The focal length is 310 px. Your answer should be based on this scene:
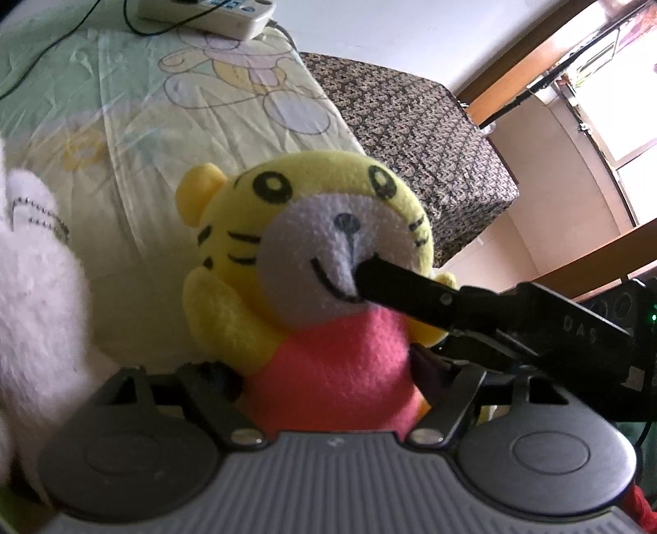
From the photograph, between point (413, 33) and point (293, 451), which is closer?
point (293, 451)

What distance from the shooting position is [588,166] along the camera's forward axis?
4.706 ft

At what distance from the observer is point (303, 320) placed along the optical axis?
0.380ft

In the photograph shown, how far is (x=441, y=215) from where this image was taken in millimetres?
564

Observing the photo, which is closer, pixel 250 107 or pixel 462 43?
pixel 250 107

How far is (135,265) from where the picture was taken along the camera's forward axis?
0.477 feet

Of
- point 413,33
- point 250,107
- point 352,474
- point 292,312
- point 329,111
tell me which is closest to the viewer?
point 352,474

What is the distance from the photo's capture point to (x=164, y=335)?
142 mm

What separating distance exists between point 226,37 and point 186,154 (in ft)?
0.635

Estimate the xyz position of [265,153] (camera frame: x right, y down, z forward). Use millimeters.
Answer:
(-57, -93, 218)

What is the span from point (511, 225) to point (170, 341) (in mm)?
2405

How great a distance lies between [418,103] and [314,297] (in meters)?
0.754

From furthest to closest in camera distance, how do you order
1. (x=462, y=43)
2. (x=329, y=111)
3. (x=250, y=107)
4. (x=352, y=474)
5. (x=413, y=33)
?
(x=462, y=43) → (x=413, y=33) → (x=329, y=111) → (x=250, y=107) → (x=352, y=474)

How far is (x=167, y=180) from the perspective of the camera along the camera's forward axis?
0.171m

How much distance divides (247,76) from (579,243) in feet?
7.543

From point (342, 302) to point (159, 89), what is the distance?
0.769 ft

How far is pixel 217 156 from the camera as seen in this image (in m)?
0.196

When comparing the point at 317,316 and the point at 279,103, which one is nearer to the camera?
the point at 317,316

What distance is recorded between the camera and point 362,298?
0.123 metres

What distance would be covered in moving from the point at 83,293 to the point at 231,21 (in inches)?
12.06

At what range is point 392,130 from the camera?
560mm

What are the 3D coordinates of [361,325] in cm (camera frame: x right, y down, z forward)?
(0.9, 2.0, 12.0)

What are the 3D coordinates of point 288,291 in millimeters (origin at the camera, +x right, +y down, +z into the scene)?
(-19, 6, 113)
